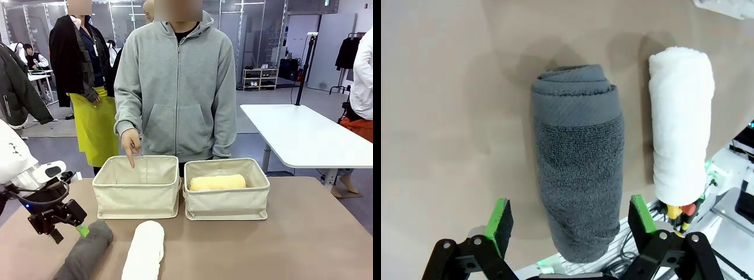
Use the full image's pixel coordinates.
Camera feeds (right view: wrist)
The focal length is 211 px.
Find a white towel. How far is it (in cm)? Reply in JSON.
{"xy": [681, 122], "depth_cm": 22.2}
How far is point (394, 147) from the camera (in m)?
0.152
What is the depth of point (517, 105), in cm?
19.4
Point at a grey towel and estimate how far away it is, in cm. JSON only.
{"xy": [579, 158], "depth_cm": 15.6}
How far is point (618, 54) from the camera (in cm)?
22.3
